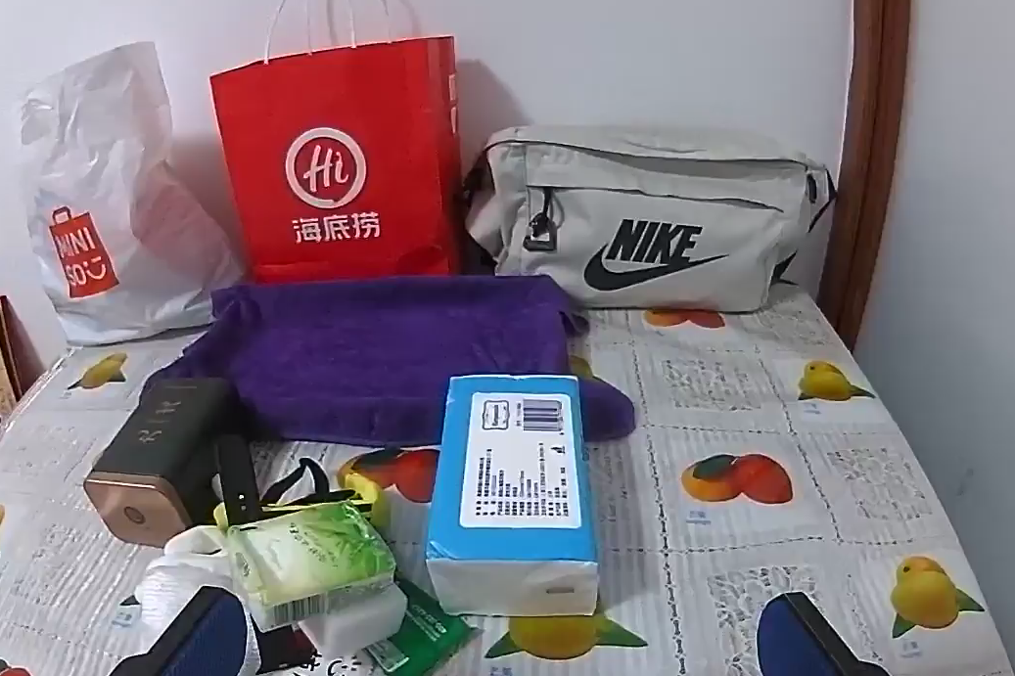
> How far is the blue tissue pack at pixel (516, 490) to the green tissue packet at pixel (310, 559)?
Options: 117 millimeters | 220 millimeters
117 millimeters
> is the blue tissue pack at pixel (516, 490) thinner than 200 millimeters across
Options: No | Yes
Yes
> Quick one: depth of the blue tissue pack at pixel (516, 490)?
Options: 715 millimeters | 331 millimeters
331 millimeters
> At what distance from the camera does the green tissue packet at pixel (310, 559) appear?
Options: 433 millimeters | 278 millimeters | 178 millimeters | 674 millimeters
278 millimeters
